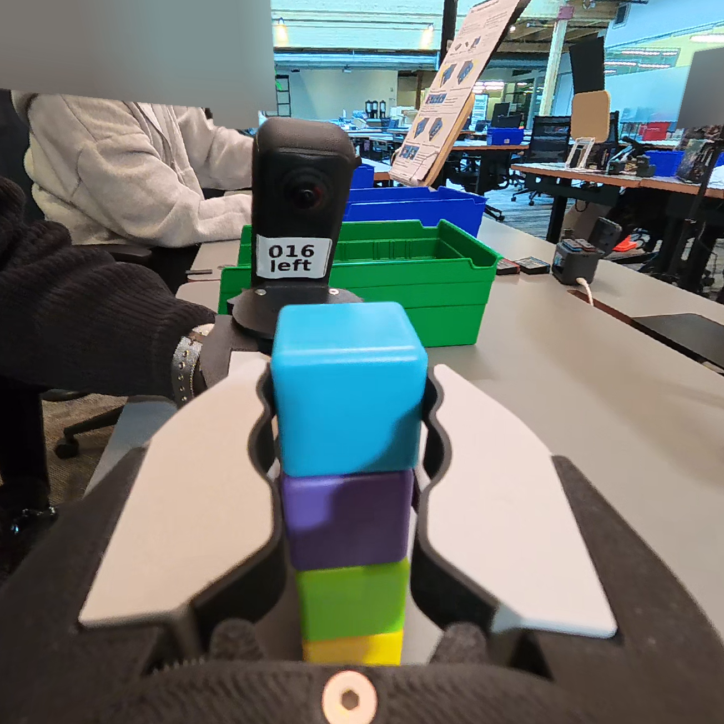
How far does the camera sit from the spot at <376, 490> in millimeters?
136 mm

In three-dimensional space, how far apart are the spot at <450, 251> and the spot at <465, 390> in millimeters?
528 mm

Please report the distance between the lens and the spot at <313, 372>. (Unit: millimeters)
119 mm

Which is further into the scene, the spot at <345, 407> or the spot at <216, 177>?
The spot at <216, 177>

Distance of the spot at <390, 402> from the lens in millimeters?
125 mm

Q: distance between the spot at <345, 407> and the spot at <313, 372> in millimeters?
14 mm

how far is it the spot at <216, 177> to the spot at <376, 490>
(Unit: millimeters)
1144 mm

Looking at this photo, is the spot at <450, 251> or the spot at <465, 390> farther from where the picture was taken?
The spot at <450, 251>

